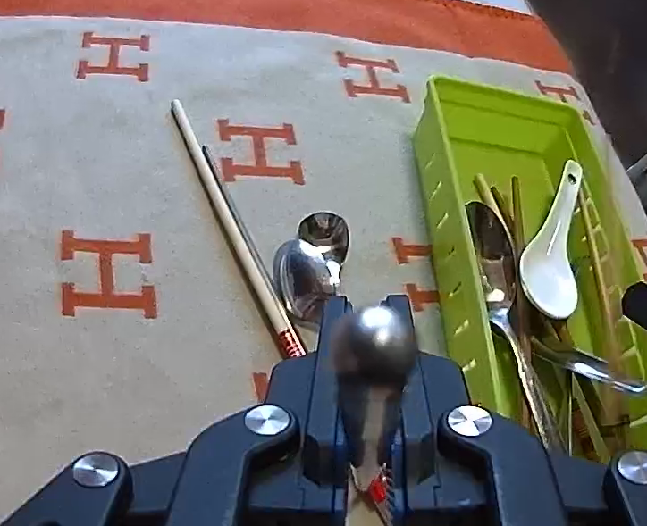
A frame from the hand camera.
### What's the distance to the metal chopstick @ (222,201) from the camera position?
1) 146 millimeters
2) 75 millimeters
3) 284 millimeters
3

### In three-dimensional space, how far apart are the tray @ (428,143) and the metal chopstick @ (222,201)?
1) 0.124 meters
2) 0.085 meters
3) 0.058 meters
1

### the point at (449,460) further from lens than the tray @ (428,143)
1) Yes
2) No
2

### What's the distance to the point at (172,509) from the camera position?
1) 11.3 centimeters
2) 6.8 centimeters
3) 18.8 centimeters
2

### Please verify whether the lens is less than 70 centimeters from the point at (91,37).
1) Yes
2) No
1

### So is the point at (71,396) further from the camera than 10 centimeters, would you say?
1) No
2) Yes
2

